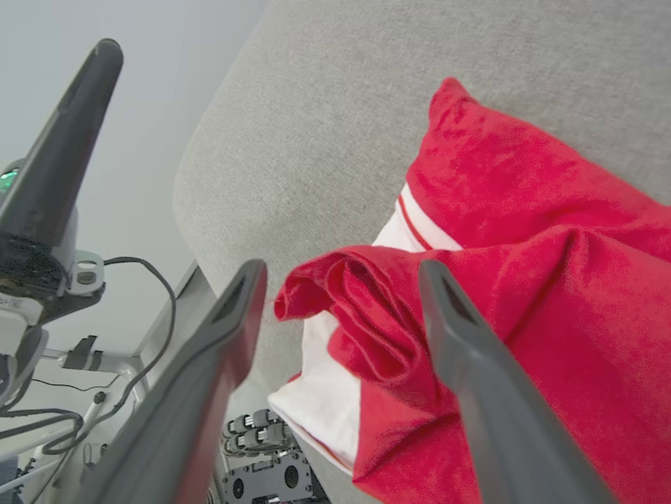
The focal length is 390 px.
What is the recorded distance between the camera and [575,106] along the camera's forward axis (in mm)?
170

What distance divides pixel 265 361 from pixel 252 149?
203mm

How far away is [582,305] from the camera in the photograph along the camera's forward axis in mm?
135

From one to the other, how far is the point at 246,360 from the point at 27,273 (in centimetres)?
13.5

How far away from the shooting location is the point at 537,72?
0.616ft

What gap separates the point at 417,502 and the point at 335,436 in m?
0.066

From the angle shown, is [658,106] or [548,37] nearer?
[658,106]

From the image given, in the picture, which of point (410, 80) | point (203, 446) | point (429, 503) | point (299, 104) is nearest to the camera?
point (203, 446)

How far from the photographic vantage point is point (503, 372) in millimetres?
69

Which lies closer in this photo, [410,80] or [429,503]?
[429,503]

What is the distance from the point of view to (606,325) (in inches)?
5.10

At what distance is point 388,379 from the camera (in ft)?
0.474

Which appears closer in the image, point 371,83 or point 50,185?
point 50,185

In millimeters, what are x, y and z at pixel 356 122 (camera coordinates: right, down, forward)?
(14, -93, 273)

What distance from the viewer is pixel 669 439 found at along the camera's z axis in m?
0.116

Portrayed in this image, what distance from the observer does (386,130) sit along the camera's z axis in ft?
0.816

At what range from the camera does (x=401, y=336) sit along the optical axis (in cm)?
14.4

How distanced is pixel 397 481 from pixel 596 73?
195 millimetres

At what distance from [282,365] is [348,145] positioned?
0.158 metres

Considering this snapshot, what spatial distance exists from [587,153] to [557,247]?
0.168 feet

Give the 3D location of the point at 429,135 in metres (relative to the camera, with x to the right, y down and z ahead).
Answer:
(0.047, -0.059, 0.193)

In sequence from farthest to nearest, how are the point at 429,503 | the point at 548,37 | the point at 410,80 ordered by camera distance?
the point at 410,80 > the point at 548,37 > the point at 429,503

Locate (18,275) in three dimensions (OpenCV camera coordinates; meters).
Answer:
(-0.135, 0.010, 0.160)
